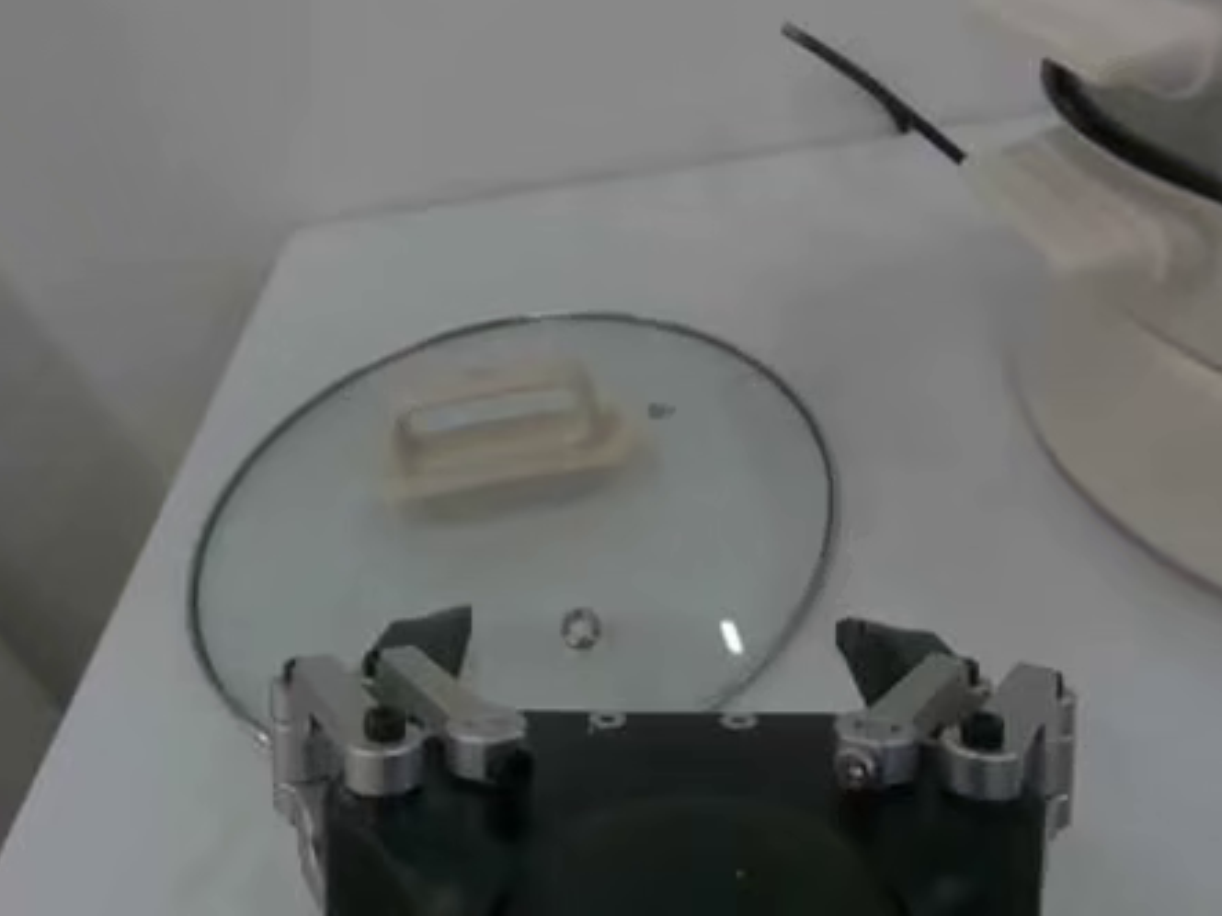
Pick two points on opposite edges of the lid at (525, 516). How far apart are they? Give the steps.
Actual size ≈ 28.0 cm
Edges: (203, 532), (834, 502)
Size in pixels = sqrt((834 - 203)^2 + (532 - 502)^2) = 632 px
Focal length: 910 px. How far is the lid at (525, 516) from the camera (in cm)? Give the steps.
Distance = focal length * actual size / size in pixels = 910 * 28.0 / 632 = 40.3 cm
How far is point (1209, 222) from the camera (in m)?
0.26
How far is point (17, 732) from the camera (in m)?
0.70
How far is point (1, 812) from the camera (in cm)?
66.5
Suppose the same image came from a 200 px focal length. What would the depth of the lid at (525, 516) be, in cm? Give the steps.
Distance = focal length * actual size / size in pixels = 200 * 28.0 / 632 = 8.9 cm
